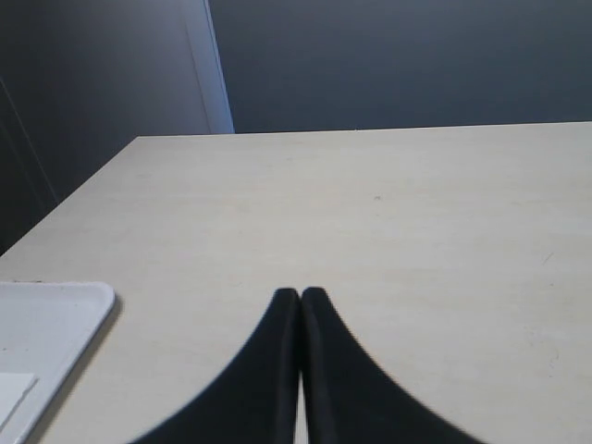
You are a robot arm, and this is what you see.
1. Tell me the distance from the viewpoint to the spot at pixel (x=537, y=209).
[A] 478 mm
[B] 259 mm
[A]
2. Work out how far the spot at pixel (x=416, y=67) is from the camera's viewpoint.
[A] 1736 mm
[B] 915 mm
[B]
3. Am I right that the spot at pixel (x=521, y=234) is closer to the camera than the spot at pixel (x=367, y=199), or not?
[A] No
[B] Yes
[B]
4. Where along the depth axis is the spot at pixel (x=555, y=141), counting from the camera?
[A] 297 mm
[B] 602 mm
[B]
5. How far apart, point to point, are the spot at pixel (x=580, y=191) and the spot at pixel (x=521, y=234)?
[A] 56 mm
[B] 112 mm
[B]
